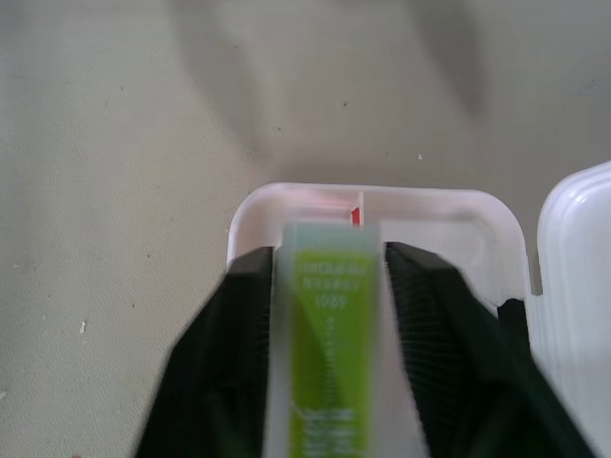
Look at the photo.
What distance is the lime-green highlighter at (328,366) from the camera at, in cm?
Approx. 8.5 cm
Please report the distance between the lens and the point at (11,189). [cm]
Approx. 12.0 cm
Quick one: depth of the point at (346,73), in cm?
Approx. 13.7 cm
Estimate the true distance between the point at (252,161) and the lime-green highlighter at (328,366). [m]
Approx. 0.071 m
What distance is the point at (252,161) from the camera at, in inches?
Approx. 5.1 in
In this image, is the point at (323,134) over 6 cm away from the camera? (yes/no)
Yes
